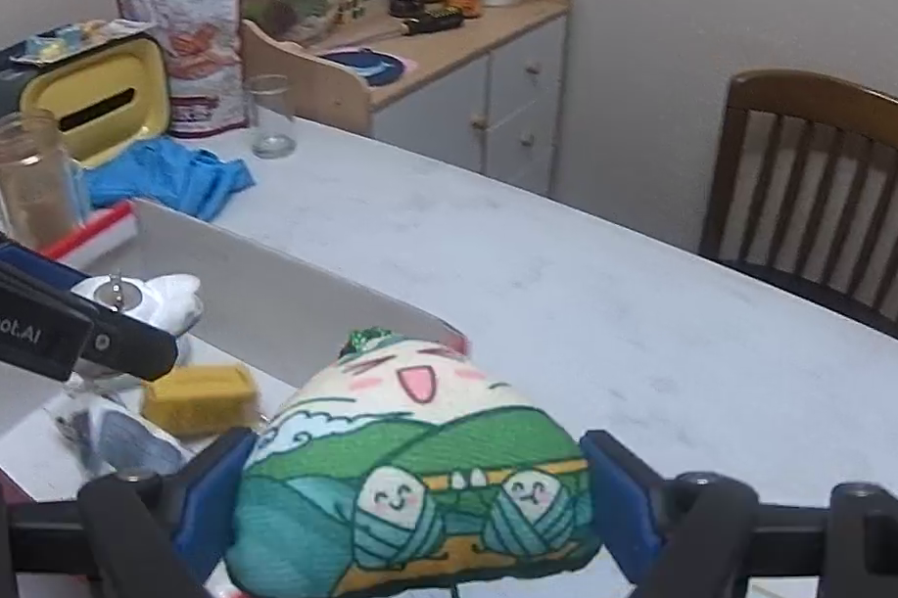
**From this photo, how wide is the green dumpling plush seen at (402, 472)? Report lengths in cm. Answer in a sentence.**
I'd say 5.9cm.

**Guess how far the green dumpling plush seen at (402, 472) is from the lens. Report lengths in cm. Tell me briefly.**
Approximately 11.6cm.

**Estimate depth: the yellow tissue holder seen at (196, 397). Report lengths in cm. Tell me briefly.**
43.8cm, roughly.

